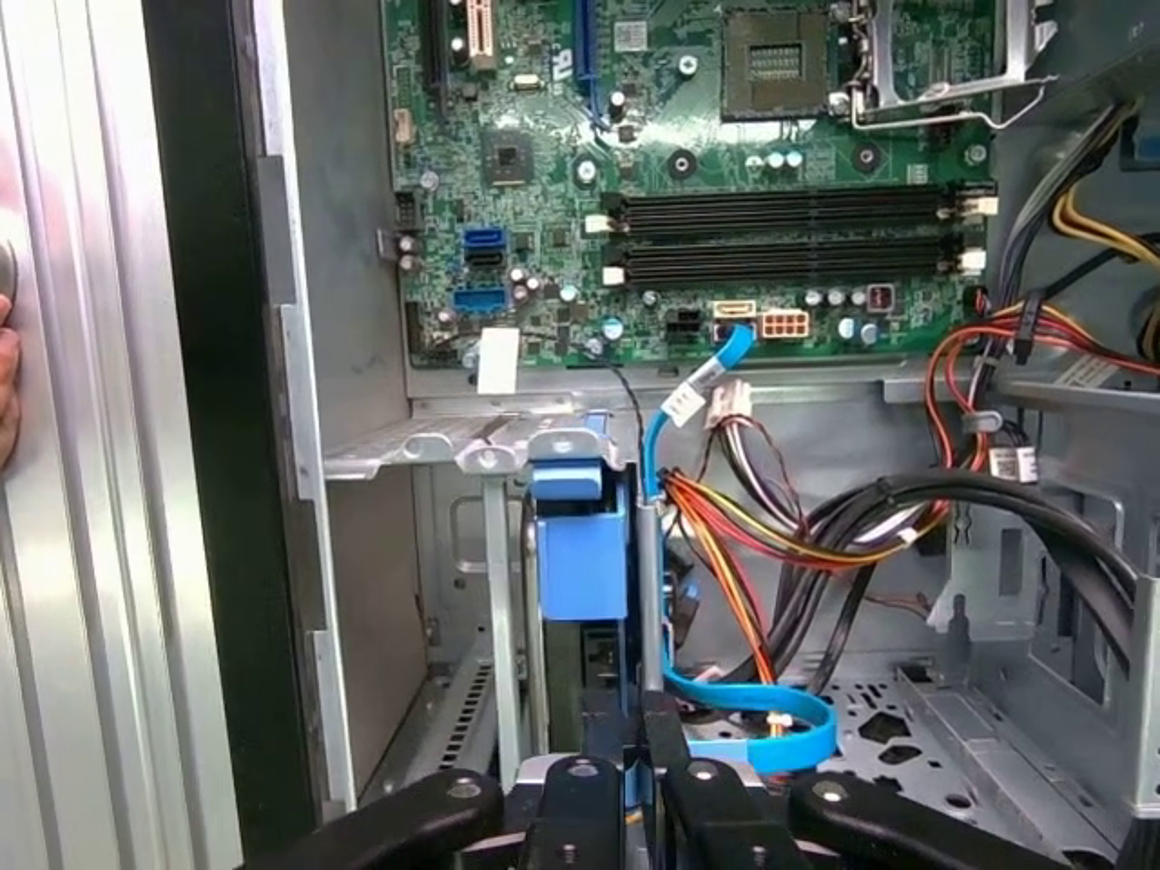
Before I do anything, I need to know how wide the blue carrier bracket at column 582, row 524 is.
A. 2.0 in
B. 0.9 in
B. 0.9 in

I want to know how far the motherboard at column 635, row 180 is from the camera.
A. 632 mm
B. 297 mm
B. 297 mm

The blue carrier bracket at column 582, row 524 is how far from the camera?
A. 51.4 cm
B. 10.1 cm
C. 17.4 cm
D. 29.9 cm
C. 17.4 cm

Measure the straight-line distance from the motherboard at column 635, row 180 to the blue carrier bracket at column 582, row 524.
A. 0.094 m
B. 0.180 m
B. 0.180 m

